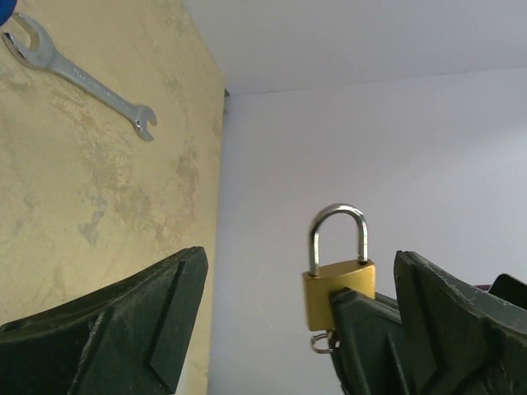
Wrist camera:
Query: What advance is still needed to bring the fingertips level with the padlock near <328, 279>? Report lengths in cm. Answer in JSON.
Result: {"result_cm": 0.5}
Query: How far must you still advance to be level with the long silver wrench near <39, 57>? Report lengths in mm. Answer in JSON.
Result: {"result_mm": 232}
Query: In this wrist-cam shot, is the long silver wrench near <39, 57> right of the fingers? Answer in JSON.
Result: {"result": false}
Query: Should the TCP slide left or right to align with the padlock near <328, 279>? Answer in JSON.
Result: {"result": "right"}
